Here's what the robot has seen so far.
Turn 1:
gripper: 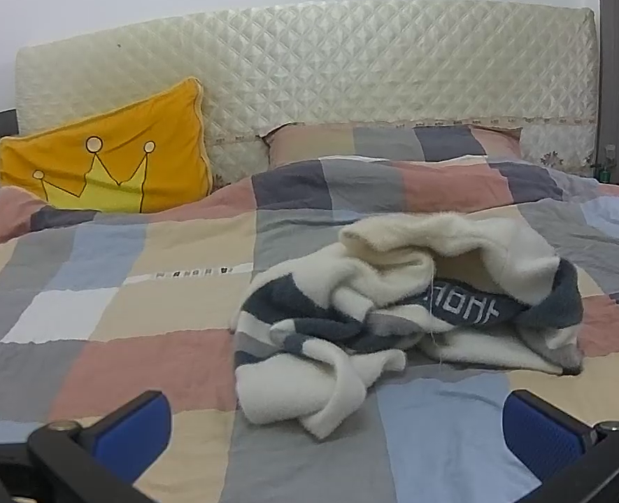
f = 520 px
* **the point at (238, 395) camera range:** 22.4 in
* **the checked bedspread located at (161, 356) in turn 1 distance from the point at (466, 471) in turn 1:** 16.5 in
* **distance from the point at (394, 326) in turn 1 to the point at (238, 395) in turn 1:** 7.7 in
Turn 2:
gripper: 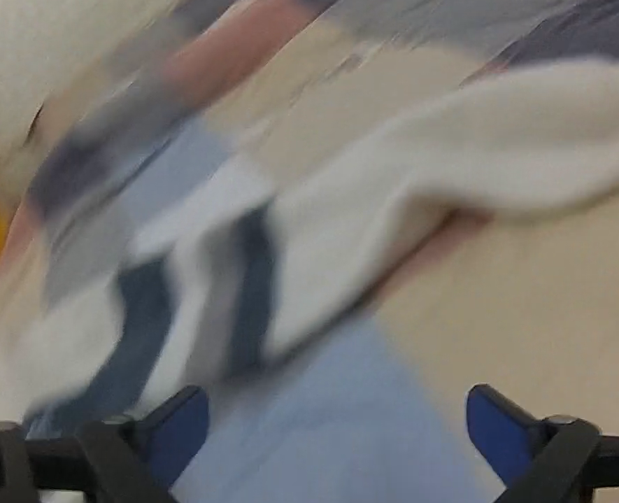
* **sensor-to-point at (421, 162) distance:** 13.2 in
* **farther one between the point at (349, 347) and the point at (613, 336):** The point at (349, 347)
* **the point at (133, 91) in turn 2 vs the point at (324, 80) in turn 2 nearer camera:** The point at (324, 80) in turn 2
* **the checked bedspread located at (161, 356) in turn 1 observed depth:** 26.1 in
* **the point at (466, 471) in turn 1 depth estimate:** 17.0 in
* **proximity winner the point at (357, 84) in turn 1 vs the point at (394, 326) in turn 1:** The point at (394, 326) in turn 1
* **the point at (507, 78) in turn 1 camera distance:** 54.0 in
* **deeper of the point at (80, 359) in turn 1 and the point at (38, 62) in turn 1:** The point at (38, 62) in turn 1
